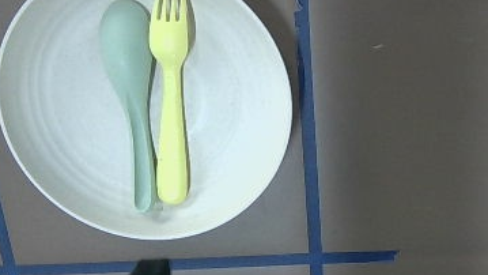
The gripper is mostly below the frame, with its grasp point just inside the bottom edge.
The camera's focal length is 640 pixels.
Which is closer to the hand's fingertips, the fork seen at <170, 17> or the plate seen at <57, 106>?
the fork

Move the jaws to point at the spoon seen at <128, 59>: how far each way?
left 0.141 m, then up 0.022 m

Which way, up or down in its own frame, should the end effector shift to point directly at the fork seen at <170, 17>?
up

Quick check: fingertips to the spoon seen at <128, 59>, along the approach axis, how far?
0.269 m

